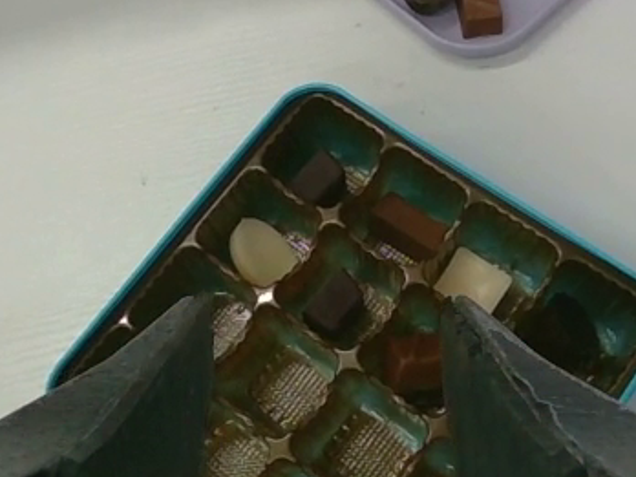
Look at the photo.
Input: Farther one, the spot at pixel 428,159 or the spot at pixel 558,41? Format: JSON
Output: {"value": "spot at pixel 558,41"}
Input: Checking: how far is the spot at pixel 578,103 from my camera right now, in centimeters? Format: JSON
Output: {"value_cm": 38.3}
Input: 20 cm — is the spot at pixel 421,225 closer than that to the camera? Format: JSON
Output: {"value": false}
Input: Say whether the spot at pixel 30,83 is located less than 57 cm from the camera that shot this. Format: JSON
Output: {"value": true}
